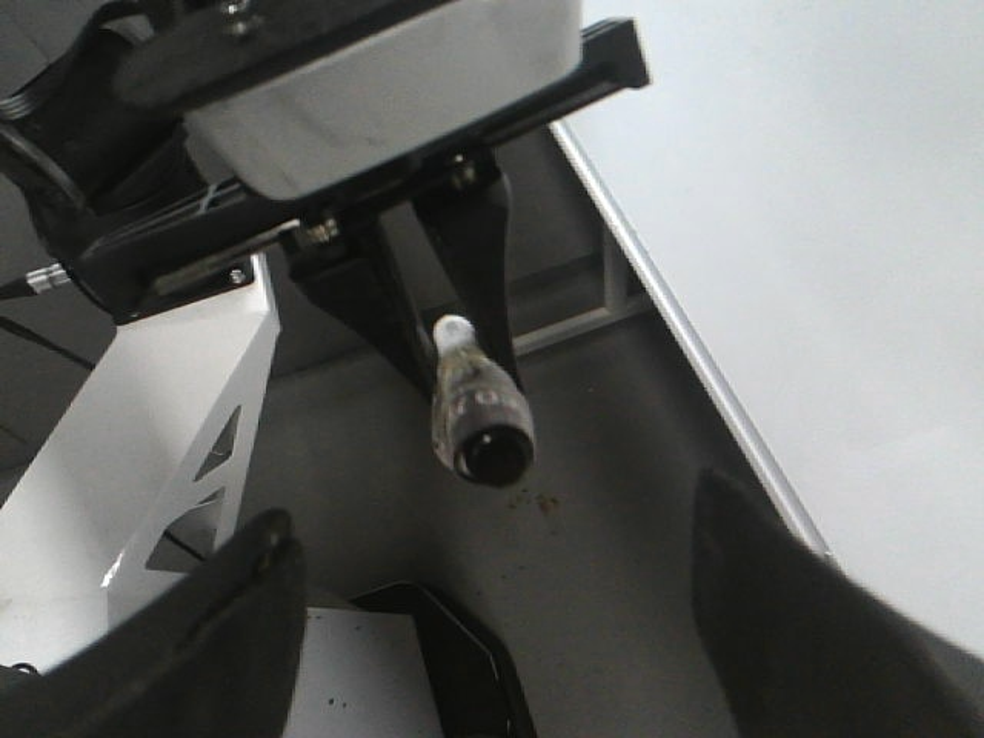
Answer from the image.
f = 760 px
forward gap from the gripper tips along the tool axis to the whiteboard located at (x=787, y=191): 0.368 m
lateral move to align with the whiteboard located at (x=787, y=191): right by 0.176 m
